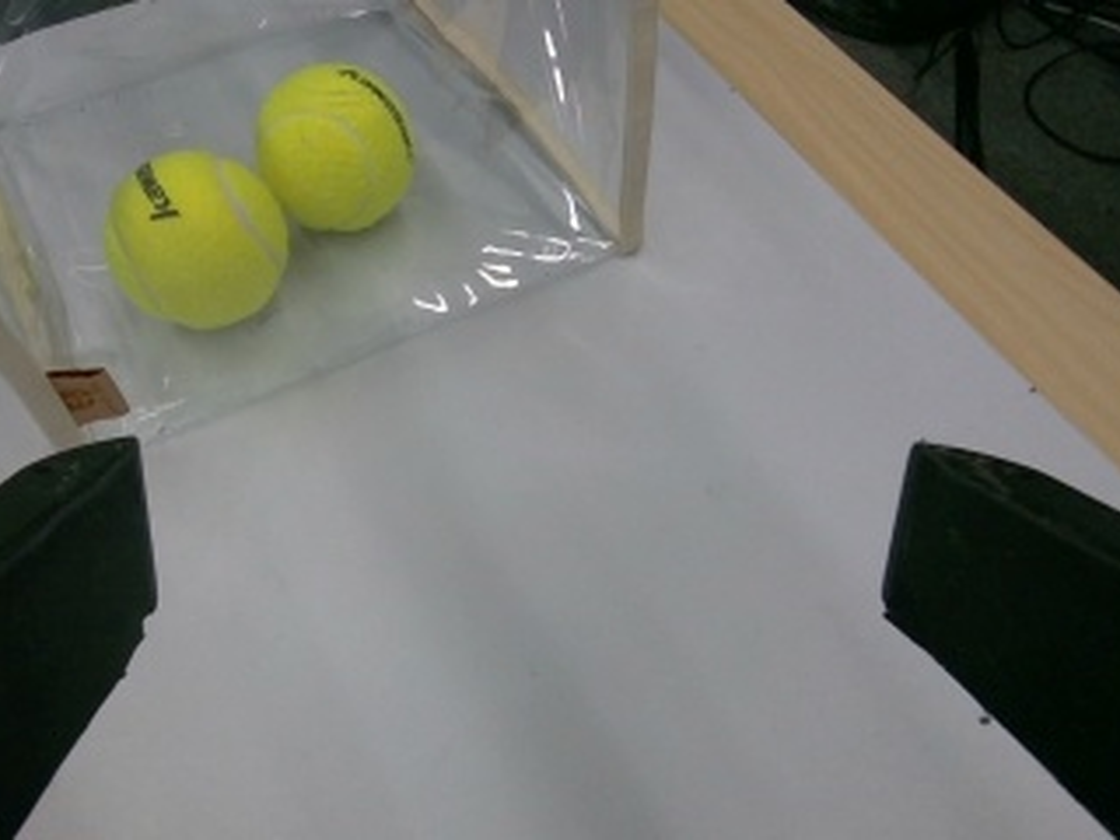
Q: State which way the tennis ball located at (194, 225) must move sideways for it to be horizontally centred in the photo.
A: Right.
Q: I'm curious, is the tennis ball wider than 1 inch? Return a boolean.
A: True
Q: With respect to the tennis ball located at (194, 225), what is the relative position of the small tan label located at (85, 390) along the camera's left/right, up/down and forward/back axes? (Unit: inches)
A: Left 1.2 inches, down 2.3 inches, back 0.7 inches.
